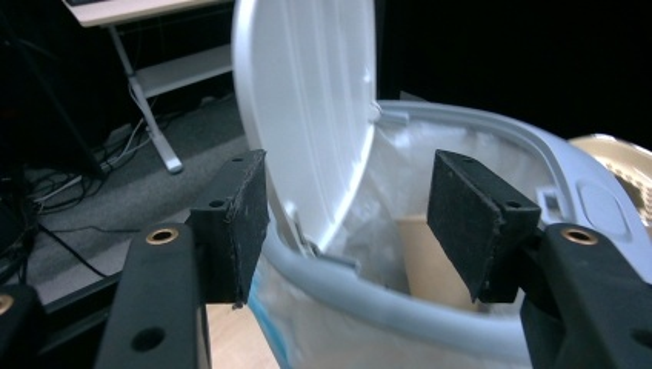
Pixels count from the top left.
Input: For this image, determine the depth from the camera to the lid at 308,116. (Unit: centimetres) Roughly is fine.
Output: About 18 centimeters
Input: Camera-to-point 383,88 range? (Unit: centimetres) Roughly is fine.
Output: About 162 centimeters
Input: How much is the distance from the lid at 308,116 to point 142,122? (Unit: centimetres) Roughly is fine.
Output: About 209 centimeters
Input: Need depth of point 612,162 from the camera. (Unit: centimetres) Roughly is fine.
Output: About 42 centimeters
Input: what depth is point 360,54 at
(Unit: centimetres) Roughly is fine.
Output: About 23 centimeters
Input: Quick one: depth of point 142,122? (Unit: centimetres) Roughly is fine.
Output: About 195 centimeters
